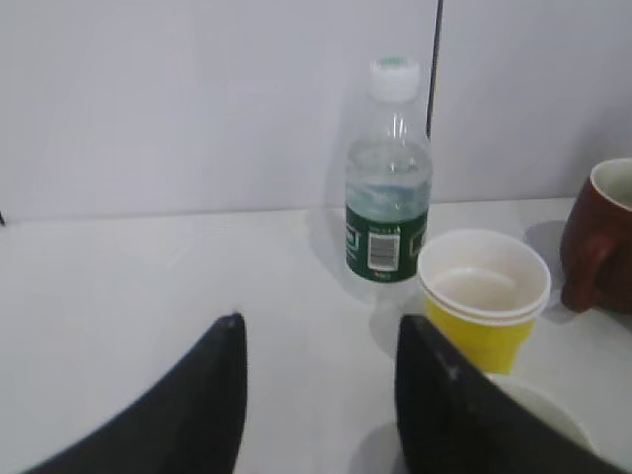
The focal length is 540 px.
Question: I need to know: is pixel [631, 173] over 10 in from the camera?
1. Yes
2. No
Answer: 1

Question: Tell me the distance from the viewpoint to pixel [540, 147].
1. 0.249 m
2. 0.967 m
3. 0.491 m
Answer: 3

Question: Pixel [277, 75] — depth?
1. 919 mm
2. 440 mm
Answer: 2

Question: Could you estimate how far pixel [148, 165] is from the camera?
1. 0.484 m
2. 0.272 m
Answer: 1

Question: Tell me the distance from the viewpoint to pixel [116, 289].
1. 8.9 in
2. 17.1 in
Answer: 2

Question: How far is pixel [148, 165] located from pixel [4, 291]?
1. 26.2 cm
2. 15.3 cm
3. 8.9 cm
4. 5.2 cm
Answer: 2

